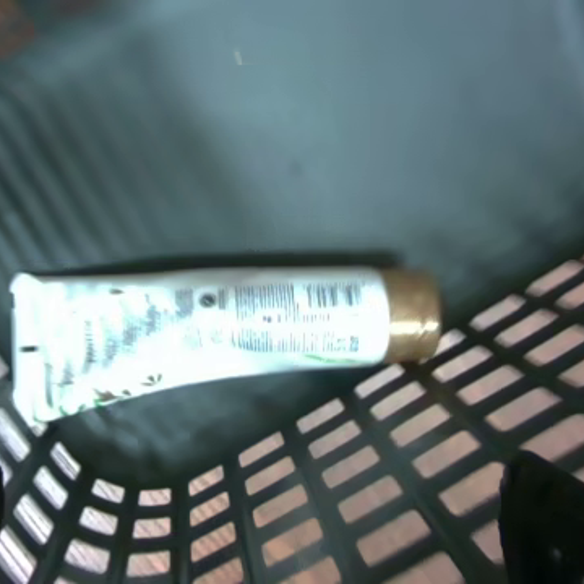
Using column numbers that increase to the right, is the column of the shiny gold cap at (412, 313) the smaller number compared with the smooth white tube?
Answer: no
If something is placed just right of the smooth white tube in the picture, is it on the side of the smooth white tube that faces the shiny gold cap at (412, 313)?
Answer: yes
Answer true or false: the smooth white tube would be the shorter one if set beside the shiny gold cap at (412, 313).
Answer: false
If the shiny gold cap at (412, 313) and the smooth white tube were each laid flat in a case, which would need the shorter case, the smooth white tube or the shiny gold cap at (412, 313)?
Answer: the shiny gold cap
